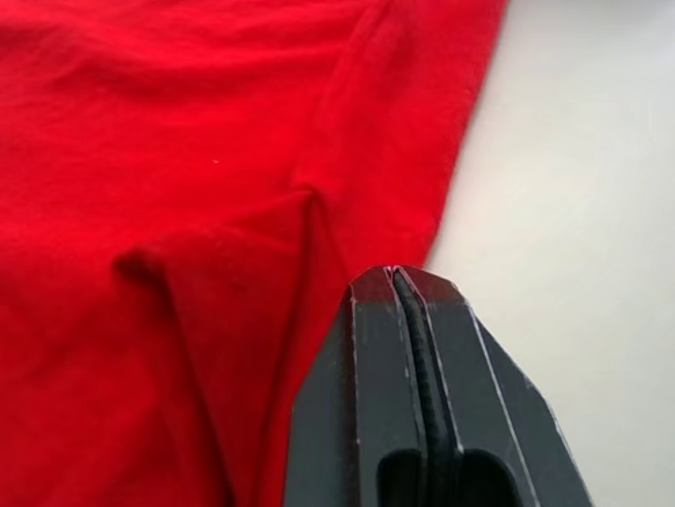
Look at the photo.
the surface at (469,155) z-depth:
162 millimetres
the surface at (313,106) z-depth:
173 millimetres
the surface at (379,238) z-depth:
138 millimetres
